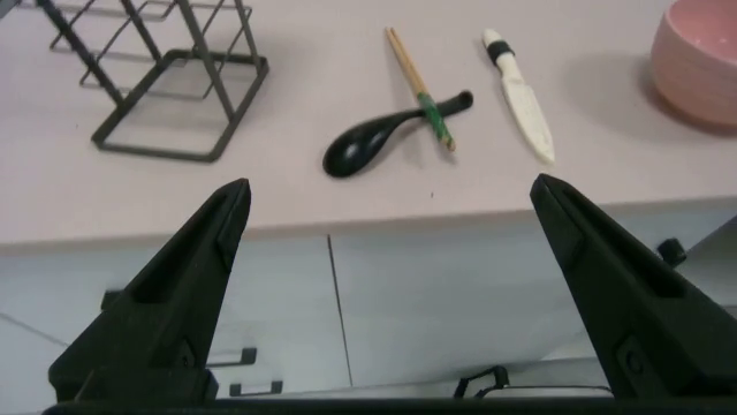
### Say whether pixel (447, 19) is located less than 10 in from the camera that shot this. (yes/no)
No.

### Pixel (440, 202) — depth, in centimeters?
27.8 cm.

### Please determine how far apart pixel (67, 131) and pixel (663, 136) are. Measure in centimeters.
53.8 cm.

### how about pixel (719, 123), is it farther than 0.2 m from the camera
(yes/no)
Yes.

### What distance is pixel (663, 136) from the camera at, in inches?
12.7 in.

